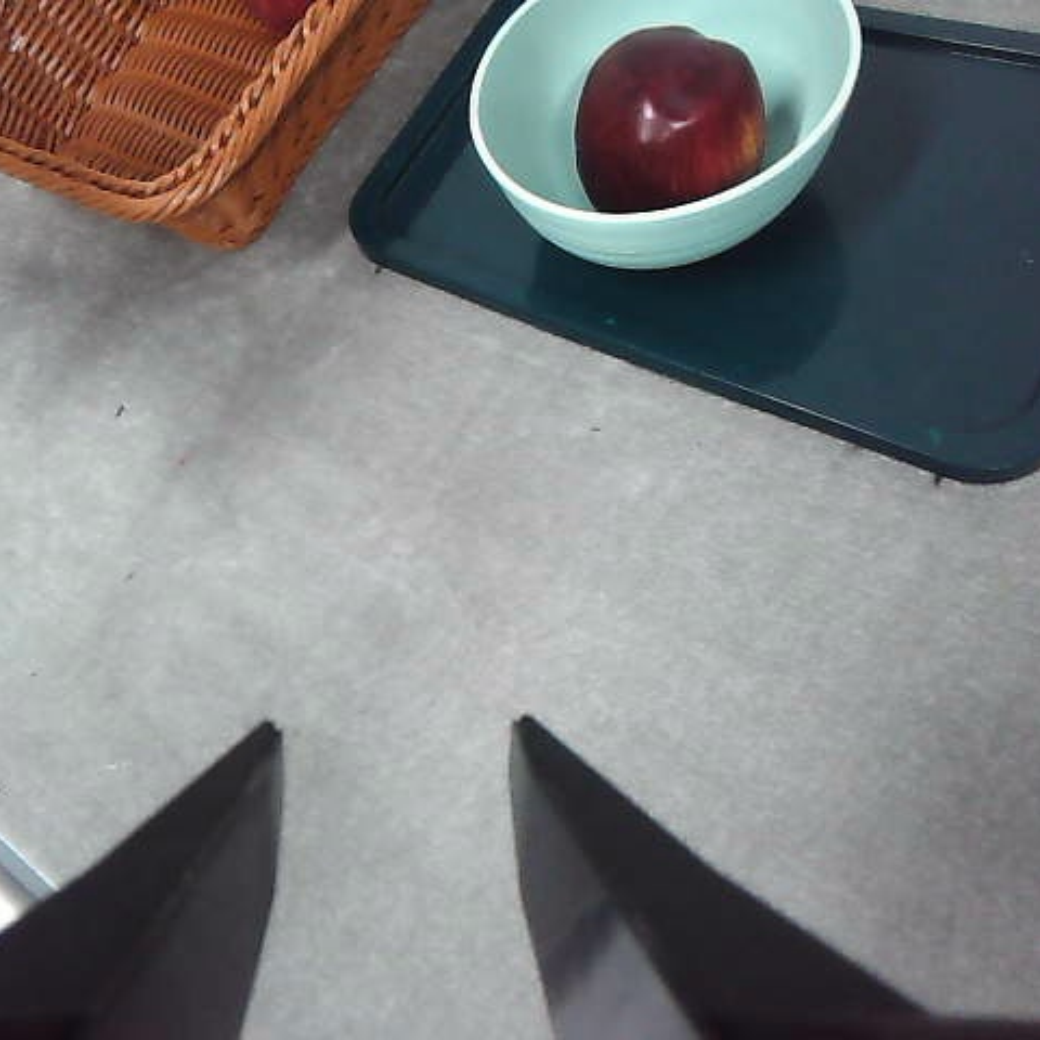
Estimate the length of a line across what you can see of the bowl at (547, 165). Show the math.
Physical span ≈ 11.0 cm
Edge pixels: (471, 135), (835, 135)
Span in pixels = 835 − 471 = 364 px
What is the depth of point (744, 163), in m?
0.312
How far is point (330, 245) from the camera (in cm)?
40.8
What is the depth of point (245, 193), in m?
0.395
